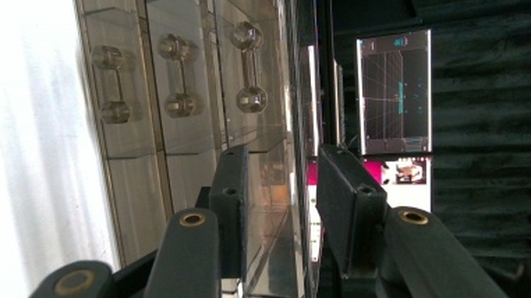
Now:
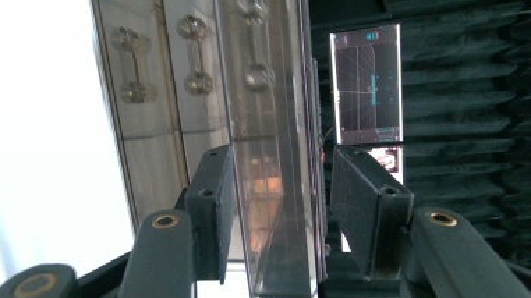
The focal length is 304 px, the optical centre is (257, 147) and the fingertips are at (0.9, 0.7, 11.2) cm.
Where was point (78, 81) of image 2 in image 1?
[59, 101]
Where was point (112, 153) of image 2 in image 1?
[95, 173]
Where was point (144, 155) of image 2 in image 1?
[128, 175]
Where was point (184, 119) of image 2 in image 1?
[167, 140]
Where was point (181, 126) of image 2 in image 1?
[165, 147]
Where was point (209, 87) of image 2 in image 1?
[192, 108]
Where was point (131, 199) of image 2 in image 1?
[116, 220]
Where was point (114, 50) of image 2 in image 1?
[97, 69]
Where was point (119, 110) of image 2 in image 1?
[104, 129]
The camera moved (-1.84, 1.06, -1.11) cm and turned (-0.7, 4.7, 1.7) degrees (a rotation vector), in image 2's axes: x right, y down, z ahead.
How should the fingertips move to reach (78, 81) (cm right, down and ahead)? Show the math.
Match in image 1: (59, 101)
Lens distortion: small
With the camera's turn undone = (59, 101) rotated by (0.7, -4.7, -1.7) degrees = (20, 101)
Disparity in x = 20 - 78 = -58 px
Pixels from centre = 20 - 257 = -237 px
Depth = (focal length · move right - pixels from centre · move ahead) / disparity = (304 · (-1.84) - (-237) · (-1.11)) / (-58) = (-559.36 - 263.07) / (-58) = -822.43 / (-58) = 14.2 cm
Right of the camera = (x - centre x) · depth / focal length = (78 - 257) · 14.2 / 304 = -8.4 cm
Down from the camera = (y - centre y) · depth / focal length = (81 - 147) · 14.2 / 304 = -3.1 cm
From the fingertips = (right, down, depth) - fingertips = (-8.4, -3.1, 14.2) - (0.9, 0.7, 11.2) = (-9.3, -3.8, 3.0) cm
Between the fingers? no
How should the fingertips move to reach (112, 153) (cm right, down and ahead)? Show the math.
Match in image 1: (95, 173)
Lens distortion: small
With the camera's turn undone = (95, 173) rotated by (0.7, -4.7, -1.7) degrees = (62, 176)
Disparity in x = 62 - 112 = -50 px
Pixels from centre = 62 - 257 = -195 px
Depth = (focal length · move right - pixels from centre · move ahead) / disparity = (304 · (-1.84) - (-195) · (-1.11)) / (-50) = (-559.36 - 216.45) / (-50) = -775.81 / (-50) = 15.5 cm
Right of the camera = (x - centre x) · depth / focal length = (112 - 257) · 15.5 / 304 = -7.4 cm
Down from the camera = (y - centre y) · depth / focal length = (153 - 147) · 15.5 / 304 = 0.3 cm
From the fingertips = (right, down, depth) - fingertips = (-7.4, 0.3, 15.5) - (0.9, 0.7, 11.2) = (-8.3, -0.4, 4.3) cm
Between the fingers? no
